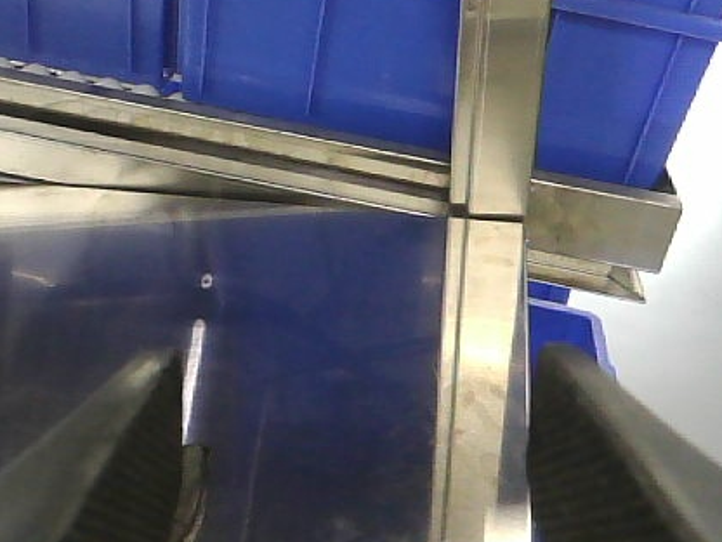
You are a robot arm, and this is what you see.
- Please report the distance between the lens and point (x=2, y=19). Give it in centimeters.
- 81.3 cm.
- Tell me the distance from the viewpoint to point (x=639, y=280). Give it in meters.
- 0.794 m.
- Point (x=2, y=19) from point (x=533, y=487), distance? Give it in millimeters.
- 831 mm.
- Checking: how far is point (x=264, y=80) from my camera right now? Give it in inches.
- 30.1 in.
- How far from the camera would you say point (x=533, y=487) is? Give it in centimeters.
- 11.9 cm.
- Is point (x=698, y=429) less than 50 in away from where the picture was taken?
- No.
